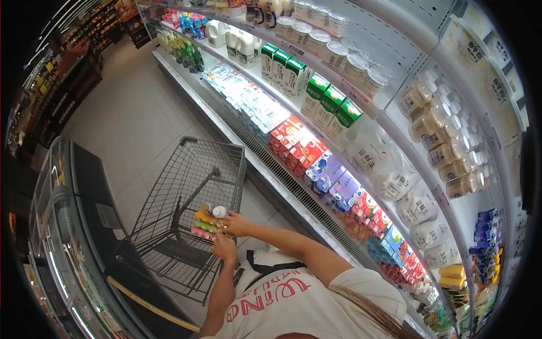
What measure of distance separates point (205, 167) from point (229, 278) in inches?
29.13

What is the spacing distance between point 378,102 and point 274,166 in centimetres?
74.7

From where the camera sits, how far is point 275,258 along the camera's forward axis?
460 millimetres

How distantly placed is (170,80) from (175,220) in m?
1.661

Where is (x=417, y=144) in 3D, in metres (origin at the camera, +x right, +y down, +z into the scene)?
(0.433, -0.076, 0.368)

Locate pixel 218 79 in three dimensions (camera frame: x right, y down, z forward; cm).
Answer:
(-37.8, -66.0, 110.2)

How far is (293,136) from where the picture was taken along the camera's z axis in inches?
32.91

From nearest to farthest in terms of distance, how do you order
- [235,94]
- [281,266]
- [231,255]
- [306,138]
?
[281,266] → [231,255] → [306,138] → [235,94]

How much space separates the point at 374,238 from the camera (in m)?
0.755

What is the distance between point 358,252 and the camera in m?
0.893

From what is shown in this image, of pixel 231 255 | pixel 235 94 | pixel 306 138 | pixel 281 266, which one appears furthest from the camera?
pixel 235 94

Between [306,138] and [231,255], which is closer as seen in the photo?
[231,255]

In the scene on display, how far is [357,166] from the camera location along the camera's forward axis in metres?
0.667

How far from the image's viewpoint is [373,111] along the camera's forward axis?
0.425m

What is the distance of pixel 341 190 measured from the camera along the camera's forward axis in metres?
0.758

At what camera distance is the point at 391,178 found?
613 millimetres

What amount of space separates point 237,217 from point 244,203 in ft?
2.687

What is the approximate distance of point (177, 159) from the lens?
844 millimetres

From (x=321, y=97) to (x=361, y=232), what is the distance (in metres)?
0.732

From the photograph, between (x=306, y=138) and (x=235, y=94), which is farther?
(x=235, y=94)

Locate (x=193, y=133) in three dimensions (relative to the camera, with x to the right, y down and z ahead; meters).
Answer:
(-0.775, -0.370, 1.607)

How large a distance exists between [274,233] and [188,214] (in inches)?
28.50

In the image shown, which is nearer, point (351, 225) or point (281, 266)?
point (281, 266)
